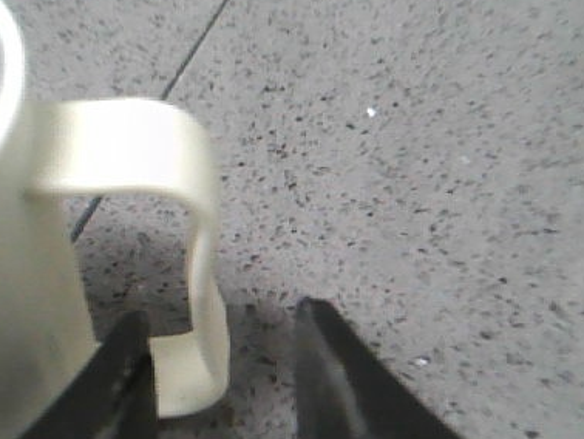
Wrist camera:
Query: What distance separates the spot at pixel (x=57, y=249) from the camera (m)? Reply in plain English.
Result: The spot at pixel (x=57, y=249) appears at a camera distance of 0.116 meters.
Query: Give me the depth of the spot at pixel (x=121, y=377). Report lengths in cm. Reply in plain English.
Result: Relative to the camera, the spot at pixel (x=121, y=377) sits at a depth of 9.1 centimeters.
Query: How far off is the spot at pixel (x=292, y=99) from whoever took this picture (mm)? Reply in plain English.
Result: Measured from the camera, the spot at pixel (x=292, y=99) is 236 millimeters away.
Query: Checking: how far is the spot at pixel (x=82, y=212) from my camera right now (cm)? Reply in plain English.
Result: The depth of the spot at pixel (x=82, y=212) is 20.4 centimeters.
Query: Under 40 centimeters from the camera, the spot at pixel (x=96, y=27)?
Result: Yes
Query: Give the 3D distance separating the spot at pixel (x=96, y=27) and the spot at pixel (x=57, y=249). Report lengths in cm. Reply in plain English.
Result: Between the spot at pixel (x=96, y=27) and the spot at pixel (x=57, y=249), the distance is 16.3 centimeters.
